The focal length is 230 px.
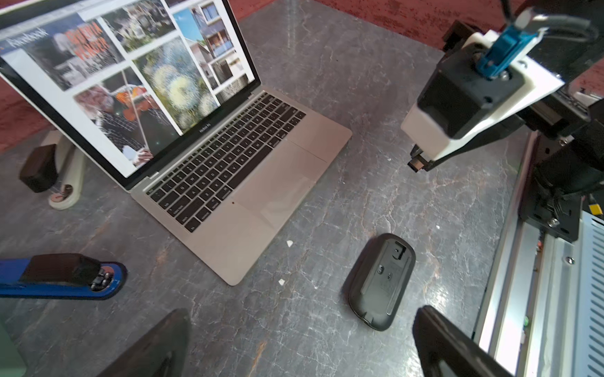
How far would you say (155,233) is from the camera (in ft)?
1.061

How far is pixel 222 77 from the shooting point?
41.3 cm

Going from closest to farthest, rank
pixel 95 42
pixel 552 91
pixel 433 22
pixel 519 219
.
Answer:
1. pixel 552 91
2. pixel 95 42
3. pixel 519 219
4. pixel 433 22

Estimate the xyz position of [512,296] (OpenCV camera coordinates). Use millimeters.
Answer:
(265, 127, 295)

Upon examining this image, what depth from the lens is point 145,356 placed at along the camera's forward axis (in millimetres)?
70

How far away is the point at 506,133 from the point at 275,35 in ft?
1.910

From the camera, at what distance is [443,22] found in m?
0.582

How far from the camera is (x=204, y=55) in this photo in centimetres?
38.1

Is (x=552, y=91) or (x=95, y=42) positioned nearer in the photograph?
(x=552, y=91)

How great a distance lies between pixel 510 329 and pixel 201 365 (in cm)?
35.5

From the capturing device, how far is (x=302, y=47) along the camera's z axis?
0.570 metres

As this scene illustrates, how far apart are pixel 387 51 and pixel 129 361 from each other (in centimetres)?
67.2

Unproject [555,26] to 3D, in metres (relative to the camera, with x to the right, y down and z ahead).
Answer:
(0.102, -0.061, 0.093)

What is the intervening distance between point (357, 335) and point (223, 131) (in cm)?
35.1

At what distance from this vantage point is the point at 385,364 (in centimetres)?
25.7

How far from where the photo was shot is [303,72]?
1.701ft

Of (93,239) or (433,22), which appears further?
(433,22)

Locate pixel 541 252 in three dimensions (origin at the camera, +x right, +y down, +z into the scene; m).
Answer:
(0.336, 0.084, 0.328)

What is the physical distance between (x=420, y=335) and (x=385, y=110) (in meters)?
0.439

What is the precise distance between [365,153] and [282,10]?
51.7 centimetres

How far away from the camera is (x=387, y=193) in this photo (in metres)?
0.367

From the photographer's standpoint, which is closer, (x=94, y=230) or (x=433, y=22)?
(x=94, y=230)

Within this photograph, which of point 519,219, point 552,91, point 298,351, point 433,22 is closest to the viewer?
point 552,91
